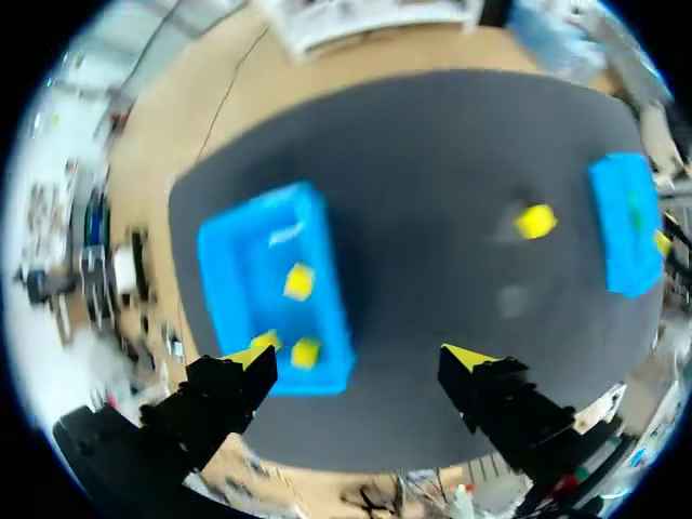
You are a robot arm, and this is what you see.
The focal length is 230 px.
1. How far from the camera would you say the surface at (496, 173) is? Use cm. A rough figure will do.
Maybe 24 cm.
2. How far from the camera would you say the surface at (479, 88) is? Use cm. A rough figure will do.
Maybe 23 cm.
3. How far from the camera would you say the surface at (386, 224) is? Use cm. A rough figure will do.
Maybe 28 cm.
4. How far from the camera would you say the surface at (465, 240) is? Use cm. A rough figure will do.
Maybe 26 cm.
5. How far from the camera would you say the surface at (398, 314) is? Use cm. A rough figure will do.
Maybe 28 cm.
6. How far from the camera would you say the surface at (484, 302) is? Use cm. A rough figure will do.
Maybe 26 cm.
